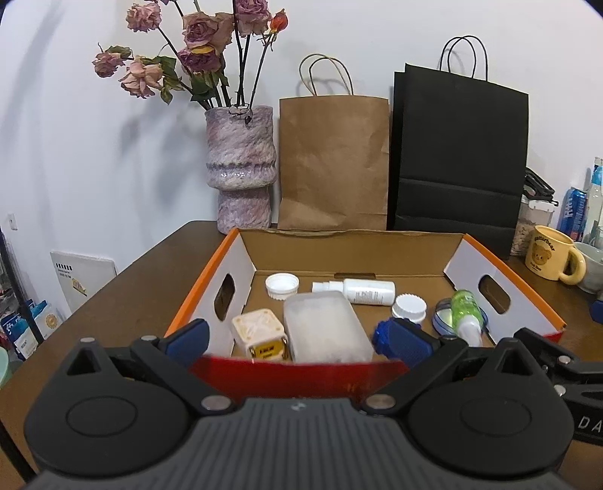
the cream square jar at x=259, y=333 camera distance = 0.236 m
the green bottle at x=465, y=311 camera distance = 0.229 m
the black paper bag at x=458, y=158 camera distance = 0.407 m
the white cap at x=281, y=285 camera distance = 0.341 m
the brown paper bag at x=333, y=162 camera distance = 0.489 m
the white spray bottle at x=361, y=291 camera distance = 0.317 m
